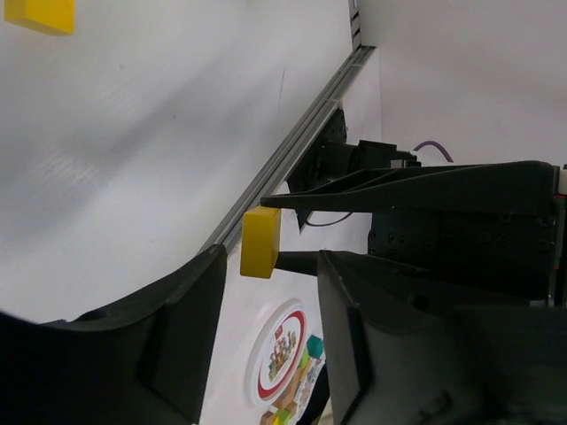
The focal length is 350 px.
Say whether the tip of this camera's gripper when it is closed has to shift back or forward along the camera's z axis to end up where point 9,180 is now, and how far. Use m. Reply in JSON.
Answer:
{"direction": "forward", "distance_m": 0.065}

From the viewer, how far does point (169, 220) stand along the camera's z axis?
0.34 m

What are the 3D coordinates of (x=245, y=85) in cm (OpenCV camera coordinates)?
(-4.2, -14.6, 38.9)

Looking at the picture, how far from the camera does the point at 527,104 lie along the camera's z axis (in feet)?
2.06

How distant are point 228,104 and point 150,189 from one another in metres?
0.13

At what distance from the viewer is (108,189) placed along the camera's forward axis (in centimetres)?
27.4

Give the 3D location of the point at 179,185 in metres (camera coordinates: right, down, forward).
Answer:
(-0.101, -0.029, 0.339)

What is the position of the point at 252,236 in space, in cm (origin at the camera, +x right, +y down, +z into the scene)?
(-1.2, 0.8, 13.5)

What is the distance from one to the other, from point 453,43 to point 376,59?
0.14 metres

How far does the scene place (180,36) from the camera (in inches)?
11.76

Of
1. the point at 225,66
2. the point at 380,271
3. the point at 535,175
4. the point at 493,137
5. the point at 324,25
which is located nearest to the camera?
the point at 535,175

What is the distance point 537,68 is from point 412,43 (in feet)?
0.69

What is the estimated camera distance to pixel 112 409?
0.06 m

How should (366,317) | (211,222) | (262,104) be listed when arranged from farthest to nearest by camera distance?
1. (262,104)
2. (211,222)
3. (366,317)

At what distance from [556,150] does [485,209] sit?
0.70 meters

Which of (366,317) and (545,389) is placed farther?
(366,317)

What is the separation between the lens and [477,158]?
76.5 centimetres

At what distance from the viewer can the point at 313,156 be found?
1.780 ft

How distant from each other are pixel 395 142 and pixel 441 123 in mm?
121

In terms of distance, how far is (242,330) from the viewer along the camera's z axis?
1.645 feet

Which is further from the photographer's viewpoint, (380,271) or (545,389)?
(380,271)

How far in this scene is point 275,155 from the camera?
1.556 feet

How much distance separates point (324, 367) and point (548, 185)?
82.2cm

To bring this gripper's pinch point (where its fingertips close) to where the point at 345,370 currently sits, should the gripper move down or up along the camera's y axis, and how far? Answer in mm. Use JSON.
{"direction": "down", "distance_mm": 21}

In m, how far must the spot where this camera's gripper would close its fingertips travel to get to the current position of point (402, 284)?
0.06

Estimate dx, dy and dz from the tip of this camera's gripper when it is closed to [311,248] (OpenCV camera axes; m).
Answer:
(0.058, 0.044, 0.498)

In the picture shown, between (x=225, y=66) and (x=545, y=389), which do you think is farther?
(x=225, y=66)
